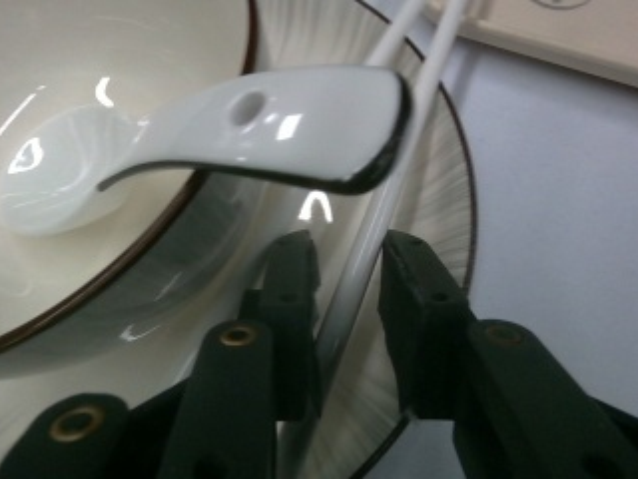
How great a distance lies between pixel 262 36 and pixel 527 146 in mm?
102

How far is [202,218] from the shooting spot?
0.245 ft

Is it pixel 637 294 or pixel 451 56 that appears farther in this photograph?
pixel 451 56

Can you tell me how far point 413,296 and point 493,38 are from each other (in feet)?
0.392

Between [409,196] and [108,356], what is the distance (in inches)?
4.12

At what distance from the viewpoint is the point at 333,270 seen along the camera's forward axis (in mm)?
115

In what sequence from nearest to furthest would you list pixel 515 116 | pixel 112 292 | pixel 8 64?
1. pixel 112 292
2. pixel 8 64
3. pixel 515 116

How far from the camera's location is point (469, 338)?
0.069 m

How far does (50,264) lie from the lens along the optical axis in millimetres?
126

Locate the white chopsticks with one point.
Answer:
(381, 188)

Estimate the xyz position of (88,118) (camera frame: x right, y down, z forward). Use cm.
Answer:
(-6.8, -3.6, 12.5)

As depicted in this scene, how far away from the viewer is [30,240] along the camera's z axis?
12.5cm

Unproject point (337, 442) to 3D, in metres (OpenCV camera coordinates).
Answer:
(0.004, 0.047, 0.100)

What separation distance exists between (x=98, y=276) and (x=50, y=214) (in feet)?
0.232

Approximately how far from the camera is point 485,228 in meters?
0.137

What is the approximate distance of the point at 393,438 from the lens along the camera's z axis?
0.108m

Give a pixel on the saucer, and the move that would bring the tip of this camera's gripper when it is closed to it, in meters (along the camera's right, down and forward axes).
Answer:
(441, 200), offset (0.033, -0.020, 0.025)

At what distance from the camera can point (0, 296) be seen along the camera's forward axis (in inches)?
4.60

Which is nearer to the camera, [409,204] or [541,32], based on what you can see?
[409,204]
